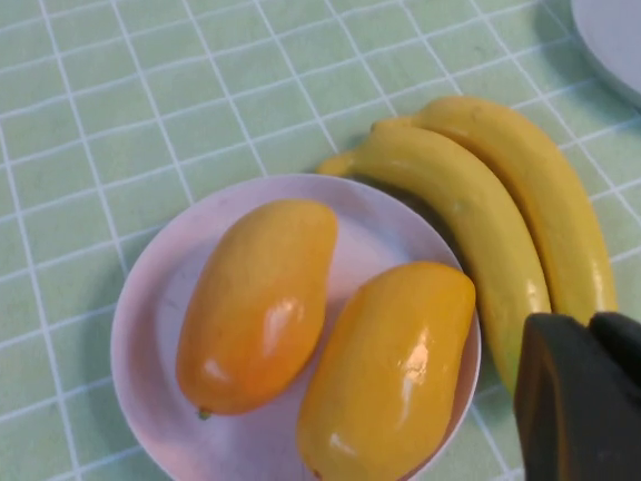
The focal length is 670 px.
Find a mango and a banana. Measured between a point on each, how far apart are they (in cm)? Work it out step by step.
Mango: at (253, 322), depth ≈ 29.6 cm
Banana: at (544, 186), depth ≈ 34.8 cm
Difference in the image plane ≈ 15.8 cm
Depth difference = 34.8 - 29.6 = 5.2 cm
Distance = sqrt(difference in the image plane^2 + depth difference^2) = sqrt(15.8^2 + 5.2^2) = 16.6 cm
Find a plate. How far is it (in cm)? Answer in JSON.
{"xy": [250, 447], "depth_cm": 32.6}
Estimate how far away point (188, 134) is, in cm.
42.5
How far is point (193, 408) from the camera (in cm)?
33.5
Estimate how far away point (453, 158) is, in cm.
36.3
